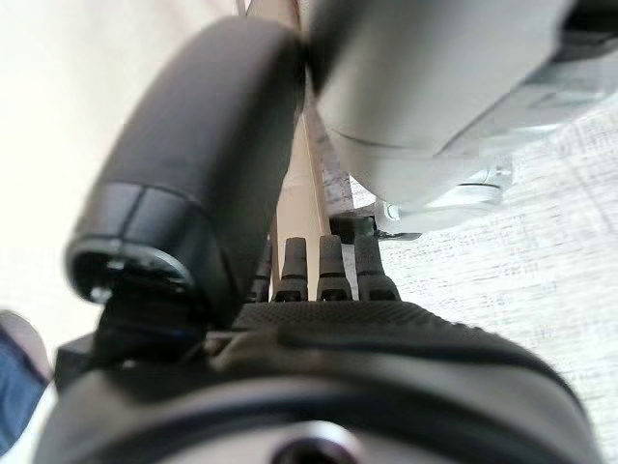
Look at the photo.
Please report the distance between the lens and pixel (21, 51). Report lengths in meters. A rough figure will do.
0.36
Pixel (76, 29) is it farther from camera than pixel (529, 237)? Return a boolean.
false
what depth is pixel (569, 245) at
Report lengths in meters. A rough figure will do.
0.50
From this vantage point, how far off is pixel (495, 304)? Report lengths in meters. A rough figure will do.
0.53
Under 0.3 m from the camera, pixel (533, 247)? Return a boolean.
false
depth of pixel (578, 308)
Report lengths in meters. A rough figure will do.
0.49
